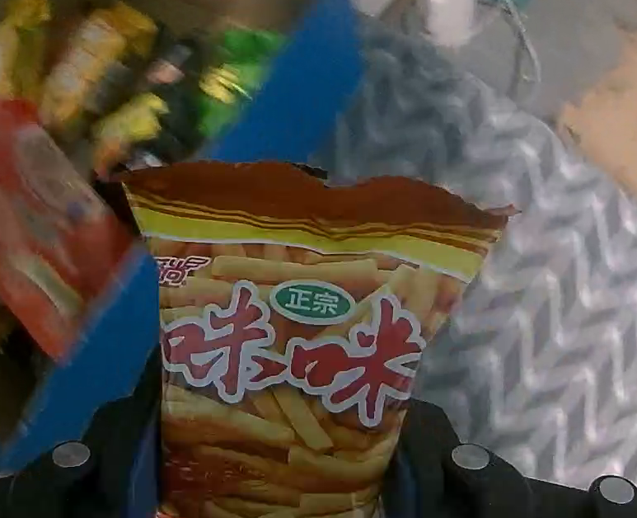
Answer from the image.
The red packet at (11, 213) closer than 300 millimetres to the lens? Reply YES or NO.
YES
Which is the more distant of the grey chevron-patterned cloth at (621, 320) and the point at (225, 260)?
The grey chevron-patterned cloth at (621, 320)
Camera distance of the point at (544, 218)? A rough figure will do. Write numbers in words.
Two hundred eighty-three millimetres
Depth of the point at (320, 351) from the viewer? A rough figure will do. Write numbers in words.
Eighty-three millimetres
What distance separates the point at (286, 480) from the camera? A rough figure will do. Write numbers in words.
Eighty-five millimetres
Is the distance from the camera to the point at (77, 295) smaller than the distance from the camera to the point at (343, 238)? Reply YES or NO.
NO
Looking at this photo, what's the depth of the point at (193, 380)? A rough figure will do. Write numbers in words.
Eighty-four millimetres
